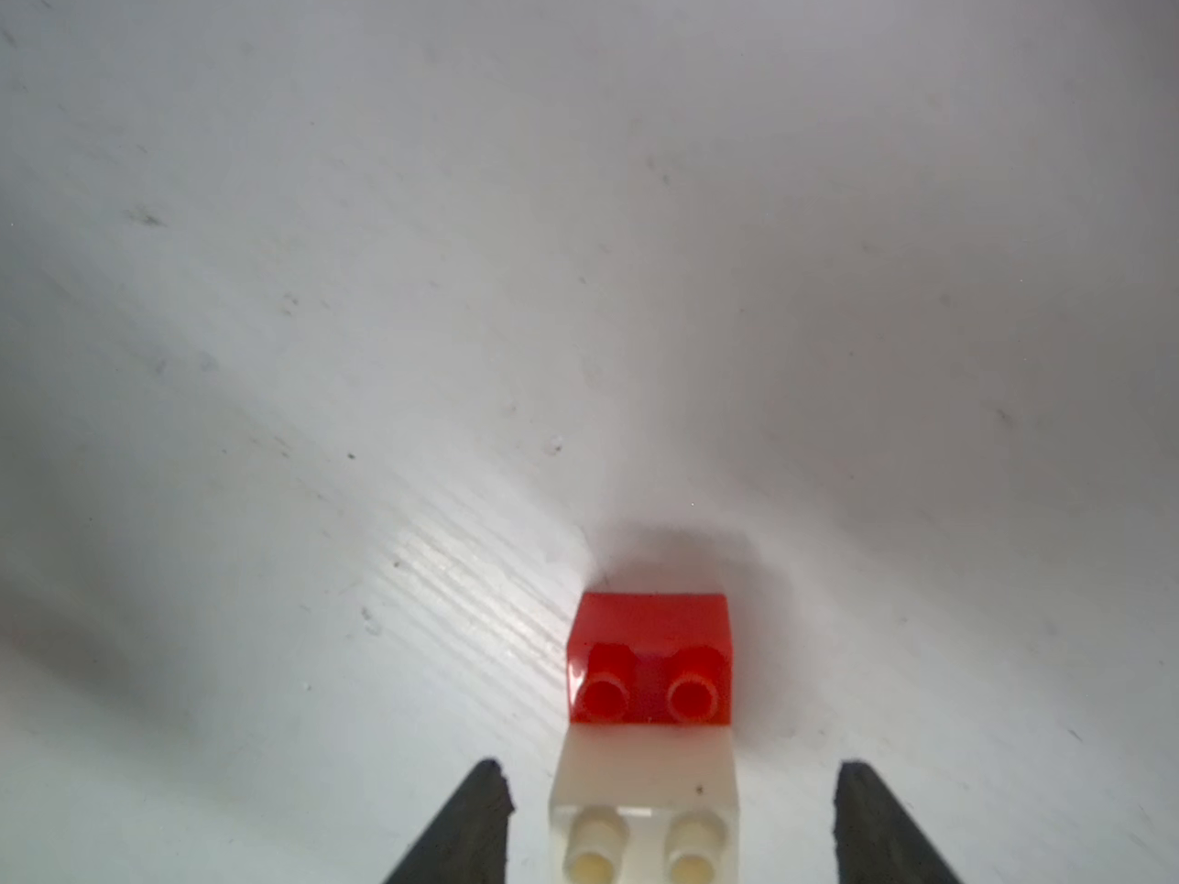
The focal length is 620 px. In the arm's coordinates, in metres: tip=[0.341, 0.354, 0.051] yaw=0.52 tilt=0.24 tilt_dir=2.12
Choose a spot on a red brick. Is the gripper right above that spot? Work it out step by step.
Red brick: at (649, 655)
Going straight down, the gripper lands at: (659, 773)
Gap right in the picture ≈ -0.002 m
Gap up in the picture ≈ 0.011 m
Picture right, in the arm's axes = (cos(yaw), sin(yaw)) = (cos(0.52), sin(0.52)) = (0.868, 0.497)
Picture up, in the arm's axes = (-sin(yaw), cos(yaw)) = (-0.497, 0.868)
Move = gap right × picture right + gap up × picture up = -0.002 × (0.868, 0.497) + 0.011 × (-0.497, 0.868) = (-0.007, 0.009) m
New position = tip + move = (0.341, 0.354) + (-0.007, 0.009) = (0.334, 0.363) m
Distance to move = √((-0.007)² + 0.009²) = 0.011 m
Lined up (within 0.02 m)? 0.011 < 0.02, so yes
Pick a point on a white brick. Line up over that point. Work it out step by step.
White brick: at (643, 872)
Going straight down, the gripper lands at: (659, 773)
Gap right in the picture ≈ -0.002 m
Gap up in the picture ≈ -0.016 m
Picture right, in the arm's axes = (cos(yaw), sin(yaw)) = (cos(0.52), sin(0.52)) = (0.868, 0.497)
Picture up, in the arm's axes = (-sin(yaw), cos(yaw)) = (-0.497, 0.868)
Move = gap right × picture right + gap up × picture up = -0.002 × (0.868, 0.497) + (-0.016) × (-0.497, 0.868) = (0.006, -0.015) m
New position = tip + move = (0.341, 0.354) + (0.006, -0.015) = (0.347, 0.339) m
Distance to move = √(0.006² + (-0.015)²) = 0.016 m
Lined up before the move (within 0.02 m)? 0.016 < 0.02, so yes
